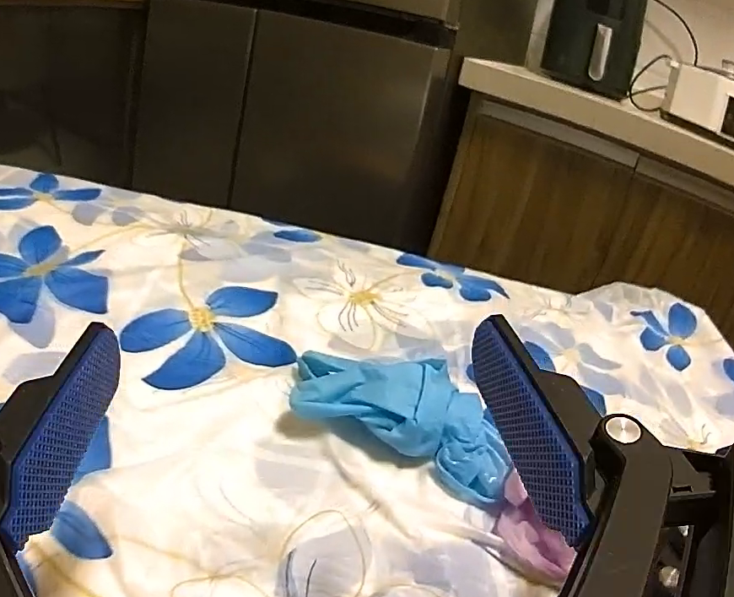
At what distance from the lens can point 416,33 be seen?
715 mm

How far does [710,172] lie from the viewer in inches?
26.80

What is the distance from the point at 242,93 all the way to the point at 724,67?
107.0 centimetres

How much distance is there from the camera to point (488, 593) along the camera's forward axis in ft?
0.593

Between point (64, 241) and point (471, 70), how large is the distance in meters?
0.720

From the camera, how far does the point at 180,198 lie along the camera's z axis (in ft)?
3.523

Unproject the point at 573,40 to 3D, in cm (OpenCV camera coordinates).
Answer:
(46.6, -52.6, 94.6)

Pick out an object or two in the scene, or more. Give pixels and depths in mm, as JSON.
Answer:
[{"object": "crumpled blue glove", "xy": [386, 407], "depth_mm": 227}, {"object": "air fryer", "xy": [592, 28], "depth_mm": 910}, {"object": "counter", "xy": [681, 138], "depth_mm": 687}, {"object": "crumpled pink glove", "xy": [536, 544], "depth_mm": 197}, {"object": "flowered tablecloth", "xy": [218, 544], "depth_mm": 173}, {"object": "white cooker", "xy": [715, 103], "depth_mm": 811}]

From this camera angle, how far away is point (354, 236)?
0.899m

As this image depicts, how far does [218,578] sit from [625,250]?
833 millimetres

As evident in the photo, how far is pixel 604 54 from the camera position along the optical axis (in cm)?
91.0

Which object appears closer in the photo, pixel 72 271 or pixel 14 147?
pixel 72 271

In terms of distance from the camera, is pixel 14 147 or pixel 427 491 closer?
pixel 427 491

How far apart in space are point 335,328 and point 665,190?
693 mm

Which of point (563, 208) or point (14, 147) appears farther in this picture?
point (14, 147)

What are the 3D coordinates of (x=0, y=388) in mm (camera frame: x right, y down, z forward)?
(-161, 50, 187)

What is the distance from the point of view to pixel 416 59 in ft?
2.381

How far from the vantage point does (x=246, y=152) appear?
941mm
